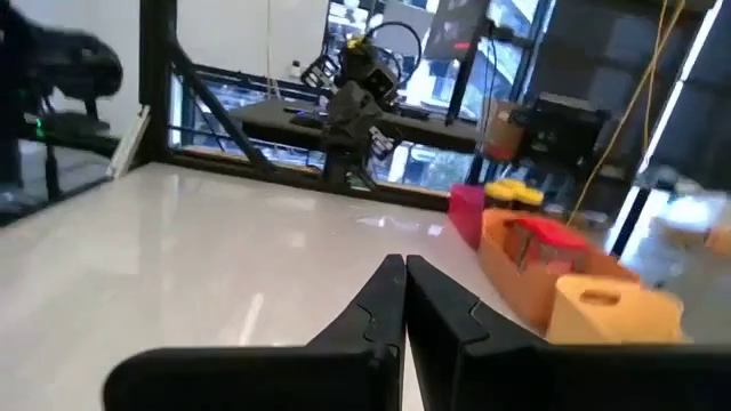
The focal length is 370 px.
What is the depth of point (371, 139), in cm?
60.4
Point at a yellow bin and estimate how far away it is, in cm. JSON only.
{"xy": [610, 312], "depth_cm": 40.6}
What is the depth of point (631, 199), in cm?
336.5
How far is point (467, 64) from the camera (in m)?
1.311
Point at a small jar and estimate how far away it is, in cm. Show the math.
Pixel: (498, 194)
Opposite edges: (484, 195), (514, 195)
Apparent span = 514 − 484 = 30 px
Physical span ≈ 4.8 cm
Distance from the camera = focal length × physical span ÷ apparent span = 370 × 4.8 ÷ 30 = 59.2 cm
